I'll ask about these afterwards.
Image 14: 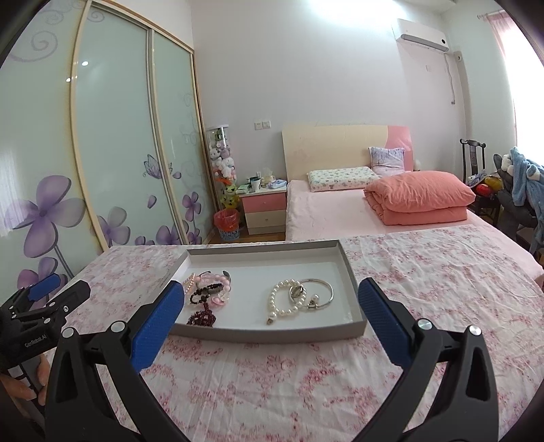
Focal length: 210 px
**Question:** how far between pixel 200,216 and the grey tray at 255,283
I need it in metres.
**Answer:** It comes to 1.88 metres.

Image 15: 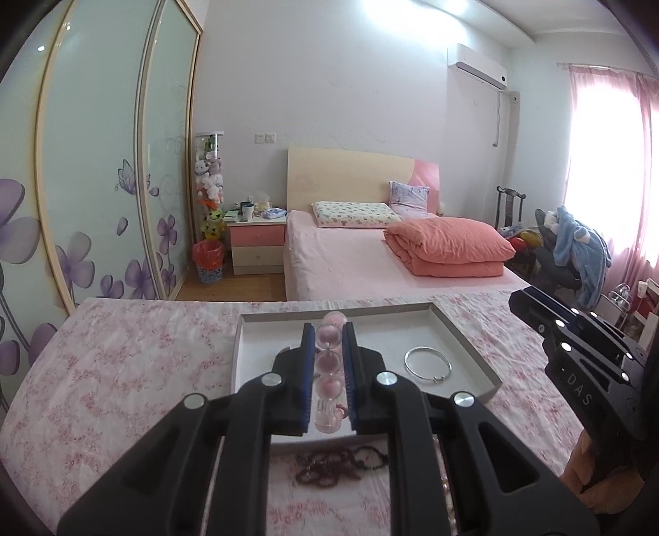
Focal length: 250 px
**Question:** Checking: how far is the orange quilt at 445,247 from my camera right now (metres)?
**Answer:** Close to 1.21 metres.

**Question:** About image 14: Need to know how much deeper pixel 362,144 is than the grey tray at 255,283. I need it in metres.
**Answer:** It's 1.65 metres deeper.

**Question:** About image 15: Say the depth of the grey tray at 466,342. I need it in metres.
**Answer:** About 0.34 metres.

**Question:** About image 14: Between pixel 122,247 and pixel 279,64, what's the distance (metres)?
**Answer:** The distance is about 2.28 metres.

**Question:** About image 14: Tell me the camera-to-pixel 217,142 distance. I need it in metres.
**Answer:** About 2.06 metres from the camera.

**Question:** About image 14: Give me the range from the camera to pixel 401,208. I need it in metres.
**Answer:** It's roughly 1.02 metres from the lens.

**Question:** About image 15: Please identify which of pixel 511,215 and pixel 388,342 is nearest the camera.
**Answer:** Pixel 388,342 is closest.

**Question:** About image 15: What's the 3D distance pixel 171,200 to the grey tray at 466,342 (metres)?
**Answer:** Somewhere around 1.99 metres.

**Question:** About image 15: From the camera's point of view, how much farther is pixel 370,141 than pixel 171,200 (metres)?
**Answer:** I'd say 0.51 metres.

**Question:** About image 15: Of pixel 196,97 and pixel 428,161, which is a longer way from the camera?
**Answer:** Farther: pixel 428,161

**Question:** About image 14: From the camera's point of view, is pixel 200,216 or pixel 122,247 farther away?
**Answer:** The more distant is pixel 200,216.

